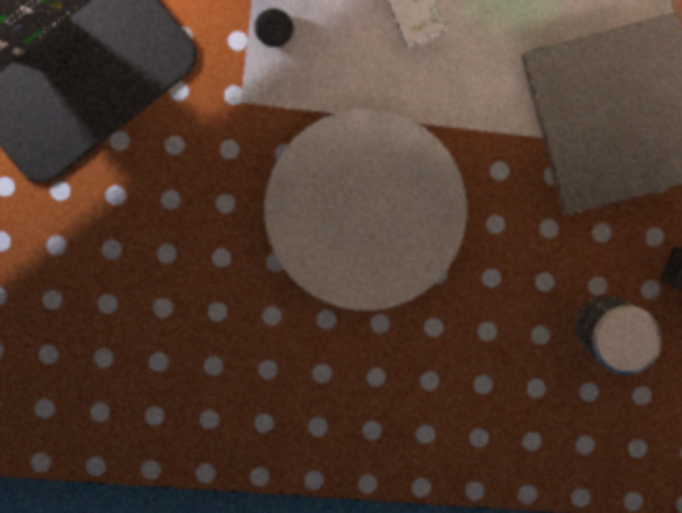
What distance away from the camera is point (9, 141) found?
3.927ft

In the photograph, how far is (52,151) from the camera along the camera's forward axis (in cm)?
119.5

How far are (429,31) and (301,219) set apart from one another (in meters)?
0.23

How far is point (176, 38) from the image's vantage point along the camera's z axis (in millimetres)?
1180

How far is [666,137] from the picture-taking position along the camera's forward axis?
3.705 feet

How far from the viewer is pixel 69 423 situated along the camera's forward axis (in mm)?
1220

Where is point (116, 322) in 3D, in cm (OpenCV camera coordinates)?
(-23.0, 6.7, 121.1)

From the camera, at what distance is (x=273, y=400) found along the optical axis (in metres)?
1.21

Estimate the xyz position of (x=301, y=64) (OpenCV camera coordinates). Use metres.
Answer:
(-0.040, -0.199, 1.183)

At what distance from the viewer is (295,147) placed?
1.17 m

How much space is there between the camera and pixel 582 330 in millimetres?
1131
